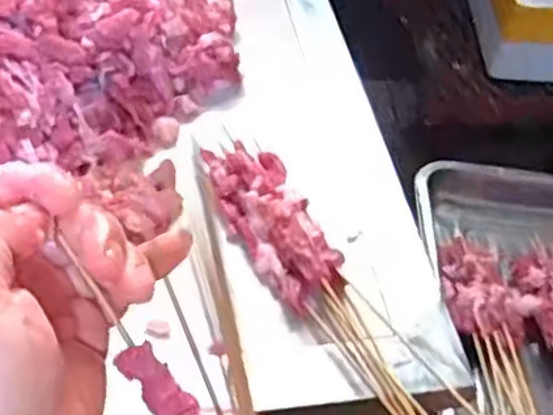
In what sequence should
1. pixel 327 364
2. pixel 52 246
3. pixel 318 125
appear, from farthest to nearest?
pixel 318 125, pixel 327 364, pixel 52 246

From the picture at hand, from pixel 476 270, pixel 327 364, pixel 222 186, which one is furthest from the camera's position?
pixel 476 270

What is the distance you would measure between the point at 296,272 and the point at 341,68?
21.7 centimetres

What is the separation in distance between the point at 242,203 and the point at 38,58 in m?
0.174

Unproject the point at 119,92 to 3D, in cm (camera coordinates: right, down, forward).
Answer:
(-11.0, -8.0, 54.4)

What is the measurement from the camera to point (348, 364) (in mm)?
452

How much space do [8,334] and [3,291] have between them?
1.5cm

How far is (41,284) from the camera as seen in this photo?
11.77 inches

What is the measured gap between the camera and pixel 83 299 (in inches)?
12.46

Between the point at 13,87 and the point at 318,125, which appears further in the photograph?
the point at 318,125

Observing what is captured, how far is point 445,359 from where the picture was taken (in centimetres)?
46.3

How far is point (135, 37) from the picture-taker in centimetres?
55.2

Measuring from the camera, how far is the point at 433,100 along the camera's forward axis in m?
1.008

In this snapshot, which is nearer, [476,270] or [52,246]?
[52,246]

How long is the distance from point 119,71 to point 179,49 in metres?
0.057

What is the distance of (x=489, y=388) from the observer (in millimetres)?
648

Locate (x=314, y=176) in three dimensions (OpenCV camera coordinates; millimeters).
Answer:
(26, -22, 543)

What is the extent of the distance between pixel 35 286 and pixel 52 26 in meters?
0.295

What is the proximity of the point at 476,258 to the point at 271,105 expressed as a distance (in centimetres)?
27.7

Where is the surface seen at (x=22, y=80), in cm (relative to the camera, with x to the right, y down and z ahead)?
(-17.1, -8.5, 52.0)

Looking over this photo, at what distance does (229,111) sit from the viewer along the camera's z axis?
1.933 ft

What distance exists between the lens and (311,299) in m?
0.472
